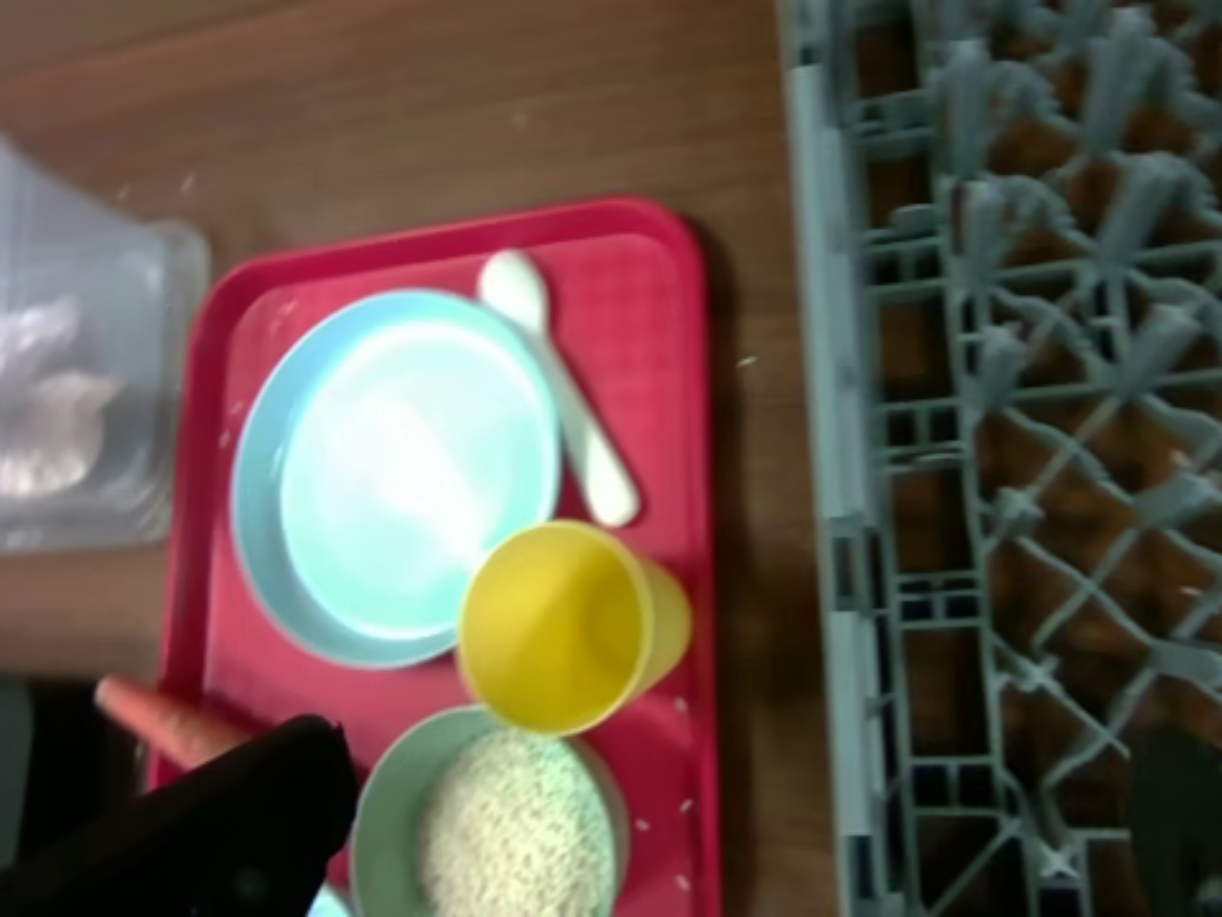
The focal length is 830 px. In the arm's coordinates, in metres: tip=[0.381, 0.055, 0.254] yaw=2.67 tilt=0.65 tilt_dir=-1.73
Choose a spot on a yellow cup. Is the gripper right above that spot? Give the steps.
Yellow cup: at (574, 625)
Where the gripper would land: (857, 669)
Offset right in the image ≈ -0.132 m
Offset up in the image ≈ 0.011 m
Image right, in the arm's axes = (cos(yaw), sin(yaw)) = (cos(2.67), sin(2.67)) = (-0.891, 0.454)
Image up, in the arm's axes = (-sin(yaw), cos(yaw)) = (-0.454, -0.891)
Move = offset right · image right + offset up · image up = -0.132 · (-0.891, 0.454) + 0.011 · (-0.454, -0.891) = (0.113, -0.070) m
Target = tip + move = (0.381, 0.055) + (0.113, -0.070) = (0.494, -0.015) m
Distance to move = √(0.113² + (-0.070)²) = 0.133 m
Lined up (within 0.02 m)? 0.133 ≥ 0.02, so no
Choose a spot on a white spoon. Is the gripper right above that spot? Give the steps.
White spoon: at (512, 281)
Where the gripper would land: (857, 669)
Offset right in the image ≈ -0.174 m
Offset up in the image ≈ 0.177 m
Image right, in the arm's axes = (cos(yaw), sin(yaw)) = (cos(2.67), sin(2.67)) = (-0.891, 0.454)
Image up, in the arm's axes = (-sin(yaw), cos(yaw)) = (-0.454, -0.891)
Move = offset right · image right + offset up · image up = -0.174 · (-0.891, 0.454) + 0.177 · (-0.454, -0.891) = (0.075, -0.237) m
Target = tip + move = (0.381, 0.055) + (0.075, -0.237) = (0.456, -0.182) m
Distance to move = √(0.075² + (-0.237)²) = 0.249 m
Lined up (within 0.02 m)? 0.249 ≥ 0.02, so no
